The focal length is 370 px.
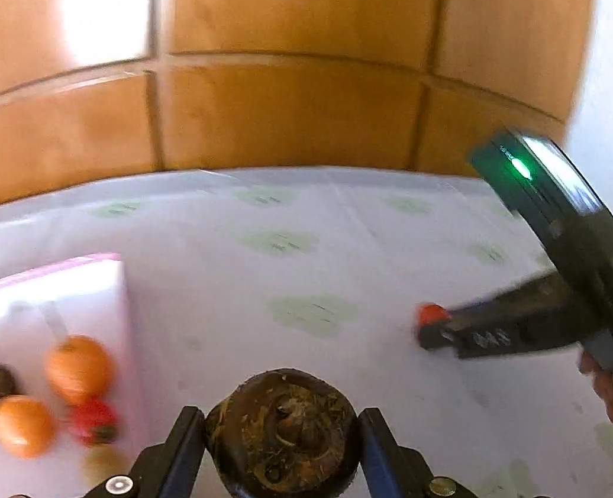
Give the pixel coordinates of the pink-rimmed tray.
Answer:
(122, 320)

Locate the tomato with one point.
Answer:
(431,314)

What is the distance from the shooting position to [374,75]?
18.88 inches

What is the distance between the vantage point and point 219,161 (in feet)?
1.63

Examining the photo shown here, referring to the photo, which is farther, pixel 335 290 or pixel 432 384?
pixel 335 290

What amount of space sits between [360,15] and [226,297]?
41.8 centimetres

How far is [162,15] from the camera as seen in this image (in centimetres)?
36.3

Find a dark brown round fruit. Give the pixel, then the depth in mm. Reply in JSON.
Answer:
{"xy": [282, 439], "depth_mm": 91}

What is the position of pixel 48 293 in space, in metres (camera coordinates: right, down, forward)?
(-0.203, 0.026, 0.233)

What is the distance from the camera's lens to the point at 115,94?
1.314ft

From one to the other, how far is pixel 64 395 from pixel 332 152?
0.47m

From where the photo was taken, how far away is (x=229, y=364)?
217 millimetres

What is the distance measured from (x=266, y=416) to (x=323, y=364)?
137 millimetres

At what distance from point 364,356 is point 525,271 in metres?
0.26

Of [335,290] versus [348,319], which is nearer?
[348,319]

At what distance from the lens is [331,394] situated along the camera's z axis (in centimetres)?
10.5

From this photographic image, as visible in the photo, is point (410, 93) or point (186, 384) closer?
point (186, 384)

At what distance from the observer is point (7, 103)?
343mm

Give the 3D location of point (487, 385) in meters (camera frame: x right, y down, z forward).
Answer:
(0.133, 0.092, 0.224)

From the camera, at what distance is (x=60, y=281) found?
0.23 metres
